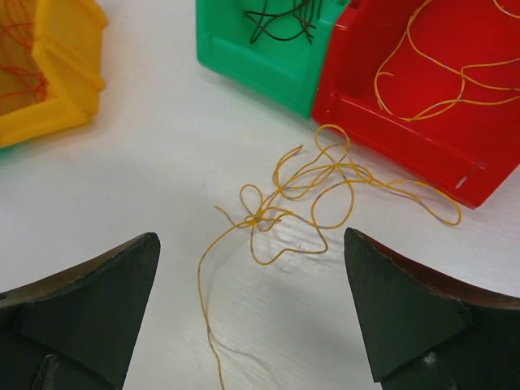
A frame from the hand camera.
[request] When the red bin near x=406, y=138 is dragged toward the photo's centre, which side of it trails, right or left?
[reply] right
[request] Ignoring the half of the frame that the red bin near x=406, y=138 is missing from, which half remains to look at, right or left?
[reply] right
